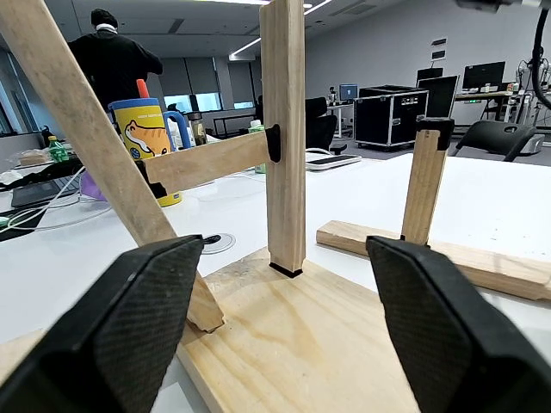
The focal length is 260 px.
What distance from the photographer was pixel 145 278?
0.206ft

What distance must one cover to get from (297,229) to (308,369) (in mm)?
110

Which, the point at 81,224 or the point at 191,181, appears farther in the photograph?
the point at 81,224

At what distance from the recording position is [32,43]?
0.112 metres

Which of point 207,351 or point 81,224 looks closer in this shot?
point 207,351

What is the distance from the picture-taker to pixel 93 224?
1.651 ft

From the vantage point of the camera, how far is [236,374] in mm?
155

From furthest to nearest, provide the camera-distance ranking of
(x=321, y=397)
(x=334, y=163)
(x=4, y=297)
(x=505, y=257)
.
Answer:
(x=334, y=163) > (x=4, y=297) > (x=505, y=257) > (x=321, y=397)

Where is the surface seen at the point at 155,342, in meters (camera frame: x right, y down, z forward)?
(-0.032, 0.030, 0.067)

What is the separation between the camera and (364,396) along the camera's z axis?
137 mm

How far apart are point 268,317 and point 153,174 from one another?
0.127m

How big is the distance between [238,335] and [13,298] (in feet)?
0.979

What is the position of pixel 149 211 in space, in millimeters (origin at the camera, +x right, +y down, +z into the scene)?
(-77, -8, 153)

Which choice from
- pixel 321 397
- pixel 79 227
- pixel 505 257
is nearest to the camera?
pixel 321 397

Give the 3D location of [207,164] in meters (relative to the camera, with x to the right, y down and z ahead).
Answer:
(-0.051, -0.042, 0.179)

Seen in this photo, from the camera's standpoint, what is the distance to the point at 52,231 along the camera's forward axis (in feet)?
1.618

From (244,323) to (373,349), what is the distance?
0.089 metres

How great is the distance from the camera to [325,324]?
183 millimetres

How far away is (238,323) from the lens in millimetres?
192

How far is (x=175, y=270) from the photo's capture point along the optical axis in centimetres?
7.7

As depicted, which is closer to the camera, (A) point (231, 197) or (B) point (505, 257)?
(B) point (505, 257)

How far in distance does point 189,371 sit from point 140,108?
1.583 feet

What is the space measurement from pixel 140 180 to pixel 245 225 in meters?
0.270
